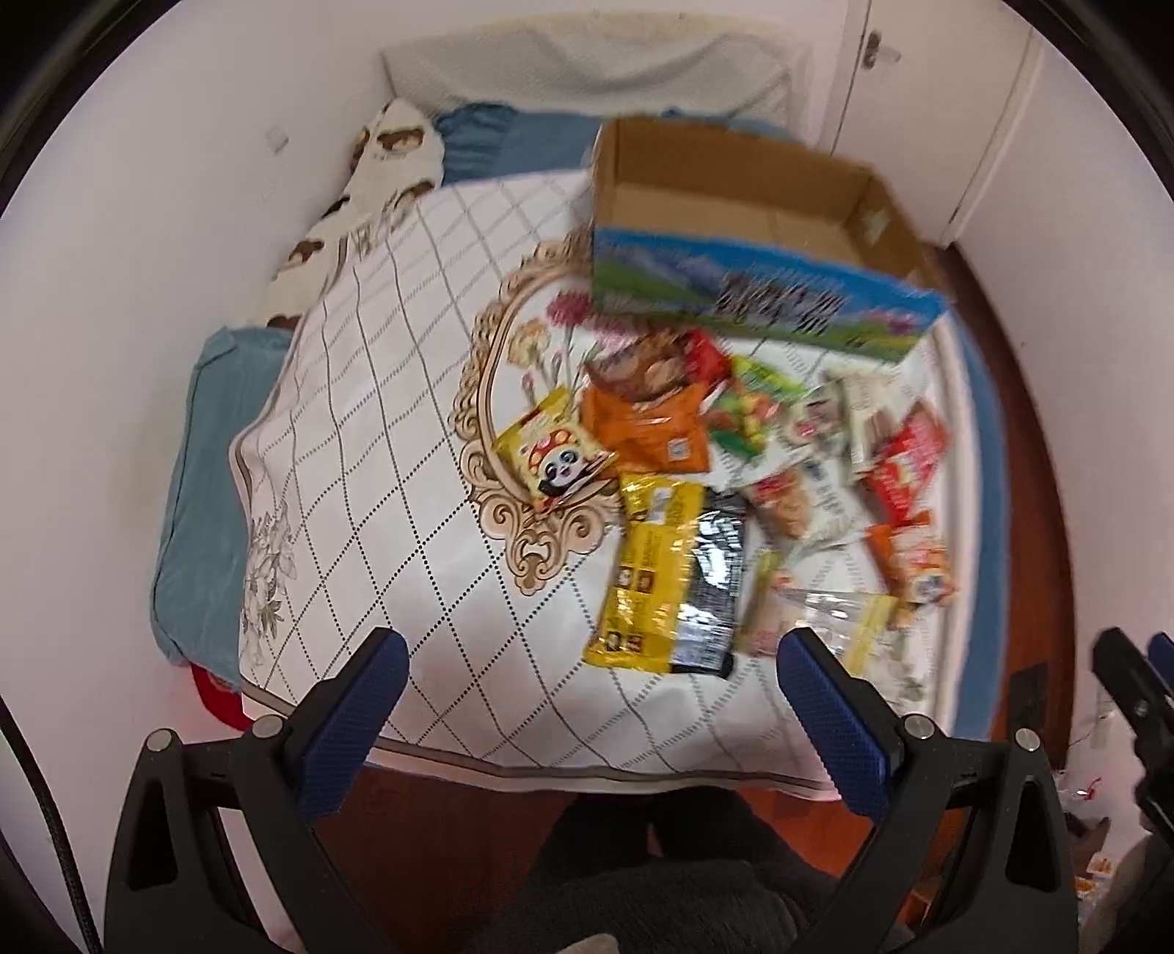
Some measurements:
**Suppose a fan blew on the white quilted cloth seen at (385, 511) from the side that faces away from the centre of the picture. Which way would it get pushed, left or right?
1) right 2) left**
1)

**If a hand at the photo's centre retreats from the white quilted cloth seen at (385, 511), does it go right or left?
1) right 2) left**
1)

